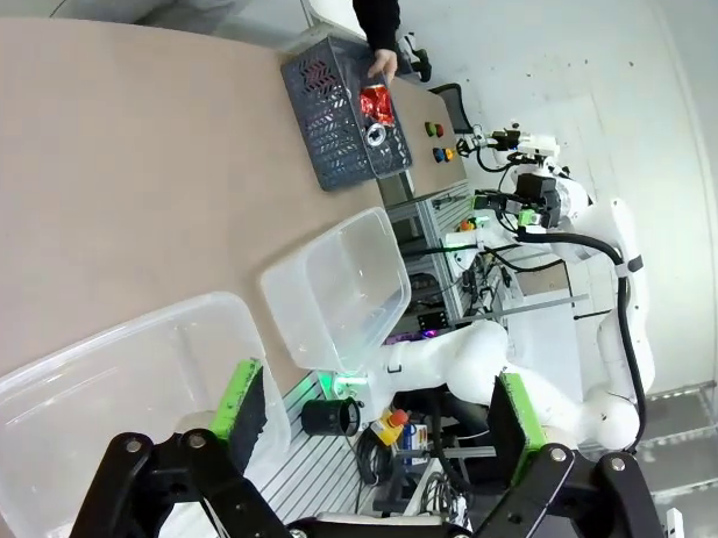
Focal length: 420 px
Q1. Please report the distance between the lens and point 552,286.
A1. 212.5 cm

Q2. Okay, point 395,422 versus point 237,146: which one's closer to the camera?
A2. point 237,146

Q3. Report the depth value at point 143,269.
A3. 45.9 cm

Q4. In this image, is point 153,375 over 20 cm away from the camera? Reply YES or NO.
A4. YES

